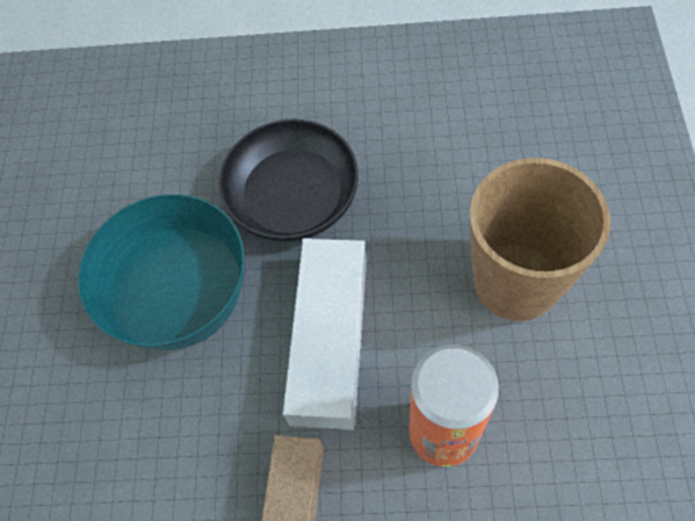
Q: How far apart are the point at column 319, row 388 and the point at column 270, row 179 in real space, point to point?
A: 21.5 centimetres
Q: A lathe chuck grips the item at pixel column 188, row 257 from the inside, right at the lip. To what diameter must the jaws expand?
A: 13.4 centimetres
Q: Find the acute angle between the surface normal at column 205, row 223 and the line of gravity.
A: 73 degrees
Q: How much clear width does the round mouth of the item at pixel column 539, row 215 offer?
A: 8.8 centimetres
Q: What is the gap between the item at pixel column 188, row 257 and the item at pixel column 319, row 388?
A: 4.5 centimetres
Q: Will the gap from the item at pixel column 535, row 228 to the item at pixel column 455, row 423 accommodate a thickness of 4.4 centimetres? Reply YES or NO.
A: YES
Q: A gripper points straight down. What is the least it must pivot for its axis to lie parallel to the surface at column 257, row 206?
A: 90 degrees
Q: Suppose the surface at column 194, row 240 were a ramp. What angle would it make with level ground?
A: 0 degrees
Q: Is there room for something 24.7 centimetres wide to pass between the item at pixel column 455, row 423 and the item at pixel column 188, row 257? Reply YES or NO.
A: NO
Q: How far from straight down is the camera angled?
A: 26 degrees
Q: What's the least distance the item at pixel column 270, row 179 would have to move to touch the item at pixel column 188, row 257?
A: 0.7 centimetres
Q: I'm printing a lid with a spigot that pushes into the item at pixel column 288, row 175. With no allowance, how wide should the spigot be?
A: 11.9 centimetres
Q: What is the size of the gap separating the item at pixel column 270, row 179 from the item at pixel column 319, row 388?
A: 0.7 centimetres
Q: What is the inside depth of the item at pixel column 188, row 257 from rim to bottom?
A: 4.0 centimetres
